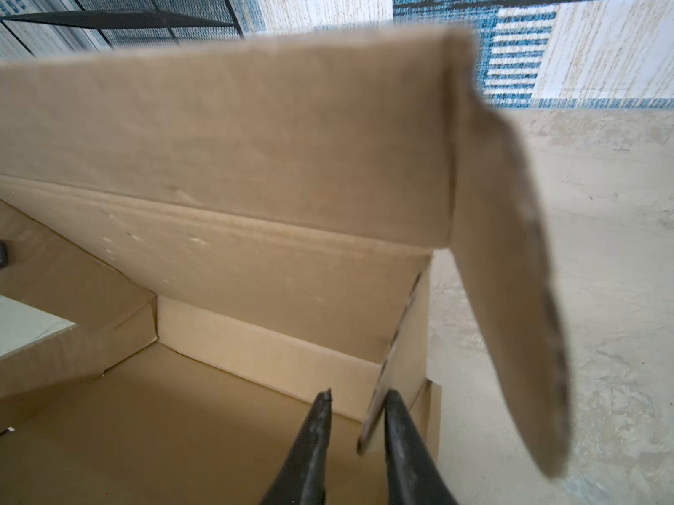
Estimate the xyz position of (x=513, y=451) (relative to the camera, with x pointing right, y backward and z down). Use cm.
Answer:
(12.6, -19.5, 13.3)

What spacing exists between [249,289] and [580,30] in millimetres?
493

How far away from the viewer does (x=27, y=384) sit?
0.731ft

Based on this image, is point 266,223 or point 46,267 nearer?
point 266,223

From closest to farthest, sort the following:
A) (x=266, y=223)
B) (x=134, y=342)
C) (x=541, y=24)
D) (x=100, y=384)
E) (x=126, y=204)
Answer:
(x=266, y=223), (x=126, y=204), (x=100, y=384), (x=134, y=342), (x=541, y=24)

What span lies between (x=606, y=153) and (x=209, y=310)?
472 mm

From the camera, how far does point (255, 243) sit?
0.12 meters

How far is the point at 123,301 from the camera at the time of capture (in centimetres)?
26.3

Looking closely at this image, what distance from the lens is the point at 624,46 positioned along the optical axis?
335 millimetres

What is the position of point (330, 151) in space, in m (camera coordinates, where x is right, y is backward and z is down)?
(-0.001, -0.060, -0.020)

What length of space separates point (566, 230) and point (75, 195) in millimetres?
383

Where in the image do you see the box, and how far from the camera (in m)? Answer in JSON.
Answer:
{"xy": [264, 131], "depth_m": 0.061}

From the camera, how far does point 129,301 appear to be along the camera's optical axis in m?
0.27

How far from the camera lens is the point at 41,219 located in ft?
0.65

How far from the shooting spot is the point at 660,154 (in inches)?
11.86

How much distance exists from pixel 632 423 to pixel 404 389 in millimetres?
202

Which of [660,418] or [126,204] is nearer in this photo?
[126,204]

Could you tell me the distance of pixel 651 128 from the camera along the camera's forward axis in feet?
1.06
